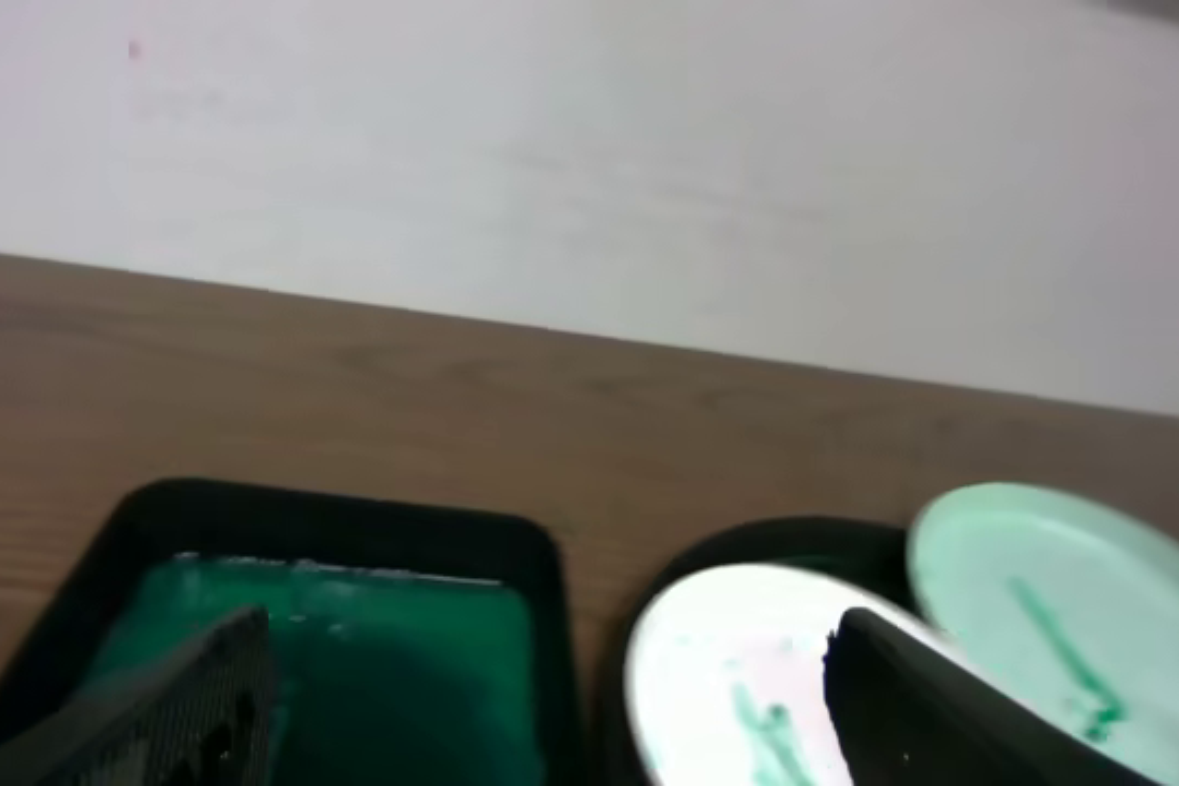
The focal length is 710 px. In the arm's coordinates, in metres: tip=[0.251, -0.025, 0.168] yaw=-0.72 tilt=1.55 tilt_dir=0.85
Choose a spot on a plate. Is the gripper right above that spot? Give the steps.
Plate: at (1084, 610)
Where the gripper would land: below the image
Offset right in the image ≈ 0.339 m
Offset up in the image ≈ 0.226 m
Image right, in the arm's axes = (cos(yaw), sin(yaw)) = (cos(-0.72), sin(-0.72)) = (0.752, -0.659)
Image up, in the arm's axes = (-sin(yaw), cos(yaw)) = (0.659, 0.752)
Move = offset right × image right + offset up × image up = 0.339 × (0.752, -0.659) + 0.226 × (0.659, 0.752) = (0.404, -0.053) m
Target = tip + move = (0.251, -0.025) + (0.404, -0.053) = (0.655, -0.078) m
Length of the move = √(0.404² + (-0.053)²) = 0.407 m
Lined up (within 0.02 m)? 0.407 ≥ 0.02, so no
